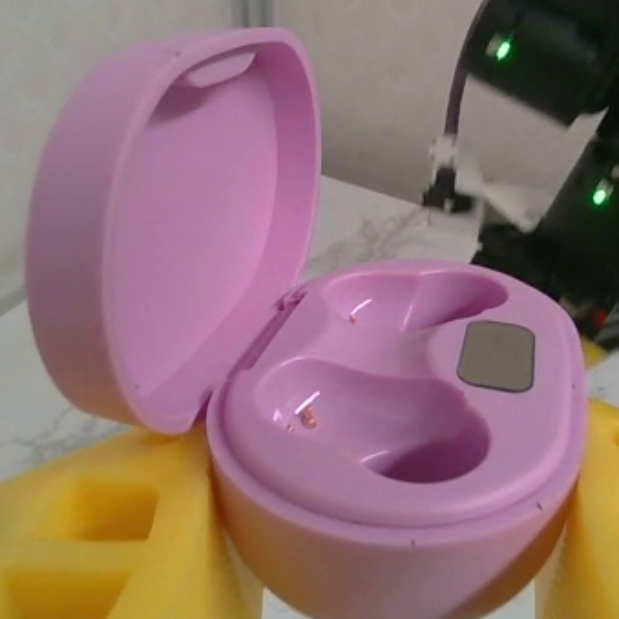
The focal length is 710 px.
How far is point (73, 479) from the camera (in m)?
0.07
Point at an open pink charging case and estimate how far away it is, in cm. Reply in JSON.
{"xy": [395, 420], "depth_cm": 7.5}
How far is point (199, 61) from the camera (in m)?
0.07
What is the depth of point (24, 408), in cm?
50.4
